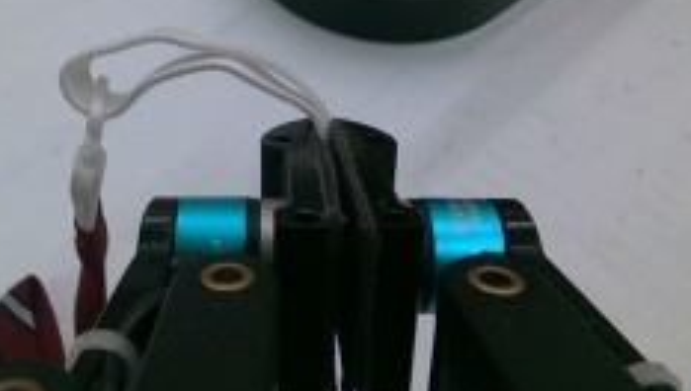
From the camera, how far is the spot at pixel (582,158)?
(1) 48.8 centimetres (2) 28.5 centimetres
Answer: (2)
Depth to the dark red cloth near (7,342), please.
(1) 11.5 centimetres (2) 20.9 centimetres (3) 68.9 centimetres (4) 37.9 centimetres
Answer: (2)
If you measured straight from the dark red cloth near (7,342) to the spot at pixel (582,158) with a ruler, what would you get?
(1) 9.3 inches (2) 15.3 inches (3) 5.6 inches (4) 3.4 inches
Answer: (1)
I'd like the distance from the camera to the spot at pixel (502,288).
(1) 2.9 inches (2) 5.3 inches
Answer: (1)
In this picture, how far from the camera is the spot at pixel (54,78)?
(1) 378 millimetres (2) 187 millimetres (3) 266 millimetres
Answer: (3)
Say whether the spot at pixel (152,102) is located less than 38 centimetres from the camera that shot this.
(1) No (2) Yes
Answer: (2)
